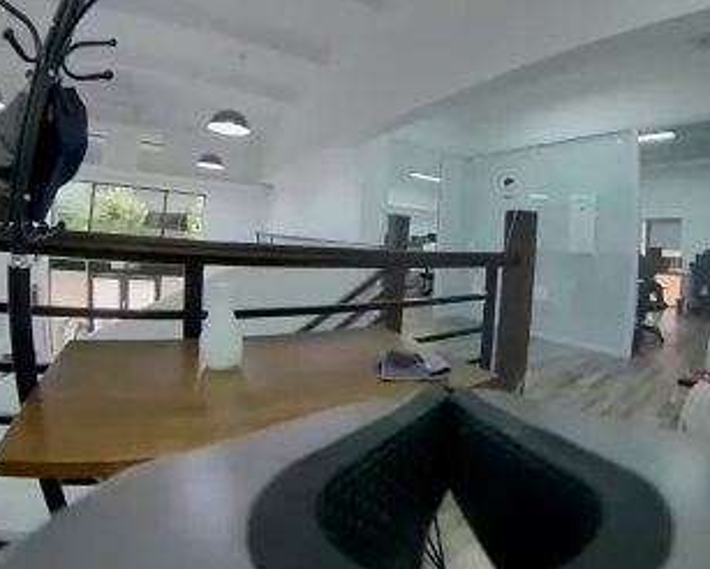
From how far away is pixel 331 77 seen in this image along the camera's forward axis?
14.206 feet

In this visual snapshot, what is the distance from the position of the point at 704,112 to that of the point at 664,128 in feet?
1.436

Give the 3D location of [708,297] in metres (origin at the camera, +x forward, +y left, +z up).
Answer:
(3.708, -5.318, -0.464)

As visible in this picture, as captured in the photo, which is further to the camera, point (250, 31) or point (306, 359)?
point (250, 31)

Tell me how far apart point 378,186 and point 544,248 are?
7.252 ft

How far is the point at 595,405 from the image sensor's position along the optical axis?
6.794ft

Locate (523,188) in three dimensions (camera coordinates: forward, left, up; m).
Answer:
(3.974, -2.141, 1.201)

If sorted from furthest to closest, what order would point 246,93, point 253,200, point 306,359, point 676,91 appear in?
point 253,200 → point 246,93 → point 676,91 → point 306,359

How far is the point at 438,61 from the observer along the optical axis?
7.819ft

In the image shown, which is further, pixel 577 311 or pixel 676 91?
pixel 577 311

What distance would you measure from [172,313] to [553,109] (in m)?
4.262

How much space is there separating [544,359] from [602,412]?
3.890 ft

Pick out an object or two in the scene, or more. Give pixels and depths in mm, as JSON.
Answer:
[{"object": "pot", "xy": [220, 331], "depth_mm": 865}]

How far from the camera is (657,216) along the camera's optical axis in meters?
3.636

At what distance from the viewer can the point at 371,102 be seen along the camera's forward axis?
3.352 metres

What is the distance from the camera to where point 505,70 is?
71.20 inches

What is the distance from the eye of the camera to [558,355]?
10.563ft

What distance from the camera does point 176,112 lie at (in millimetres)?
6025
